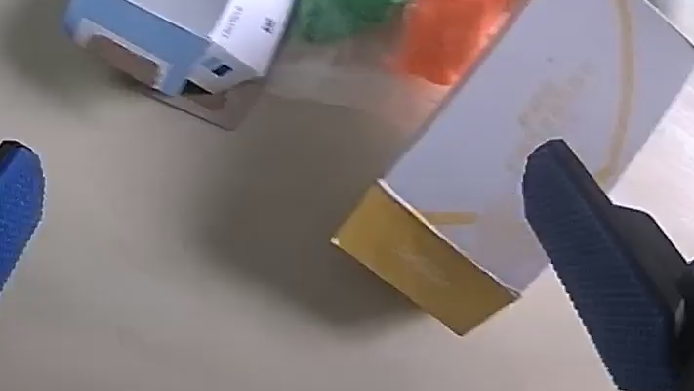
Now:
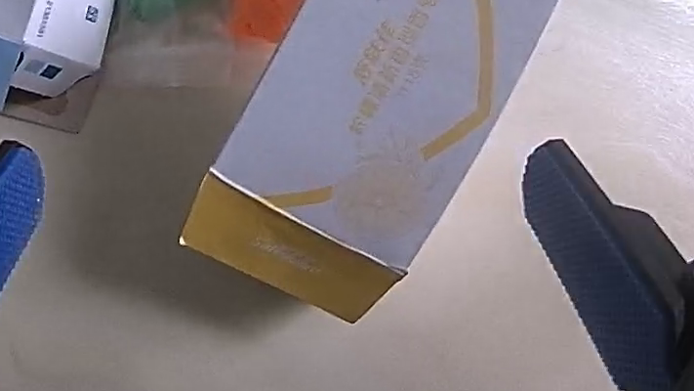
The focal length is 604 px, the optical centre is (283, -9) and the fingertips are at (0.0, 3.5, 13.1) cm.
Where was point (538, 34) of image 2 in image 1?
[661, 114]
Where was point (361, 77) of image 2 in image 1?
[523, 124]
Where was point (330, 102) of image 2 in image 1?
[494, 140]
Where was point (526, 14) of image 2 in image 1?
[656, 95]
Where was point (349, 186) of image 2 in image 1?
[493, 214]
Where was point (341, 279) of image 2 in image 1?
[464, 294]
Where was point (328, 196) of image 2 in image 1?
[472, 221]
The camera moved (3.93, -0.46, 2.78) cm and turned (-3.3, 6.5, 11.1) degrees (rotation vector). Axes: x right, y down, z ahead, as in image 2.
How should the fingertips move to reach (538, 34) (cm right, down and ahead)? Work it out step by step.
In image 1: (661, 114)
Lens distortion: too large to triangulate
Depth by eye ≈ 14.9 cm
Right of the camera ≈ 6.7 cm
Down from the camera ≈ 1.1 cm
Offset = (right, down, depth) - fingertips = (6.7, 1.1, 14.9) - (0.0, 3.5, 13.1) = (6.7, -2.4, 1.8) cm
If I closed now, would that point be between the fingertips? no
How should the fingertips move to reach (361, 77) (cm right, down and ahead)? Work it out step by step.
In image 1: (523, 124)
Lens distortion: too large to triangulate
Depth by eye ≈ 15.1 cm
Right of the camera = (x - centre x) * depth / focal length = (361 - 283) * 15.1 / 604 = 1.9 cm
Down from the camera = (y - centre y) * depth / focal length = (77 - (-9)) * 15.1 / 604 = 2.1 cm
Offset = (right, down, depth) - fingertips = (1.9, 2.1, 15.1) - (0.0, 3.5, 13.1) = (1.9, -1.4, 2.0) cm
If I closed now, would that point be between the fingertips? no
